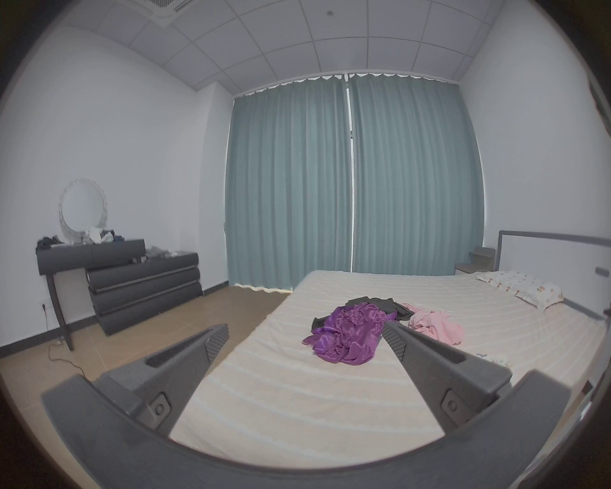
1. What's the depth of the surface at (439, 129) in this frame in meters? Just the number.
1.34
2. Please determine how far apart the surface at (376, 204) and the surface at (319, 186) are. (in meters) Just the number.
0.65
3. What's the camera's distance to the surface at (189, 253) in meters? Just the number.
1.66
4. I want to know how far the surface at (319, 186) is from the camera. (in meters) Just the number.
1.79
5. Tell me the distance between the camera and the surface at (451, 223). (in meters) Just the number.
1.47
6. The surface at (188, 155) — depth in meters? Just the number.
1.64
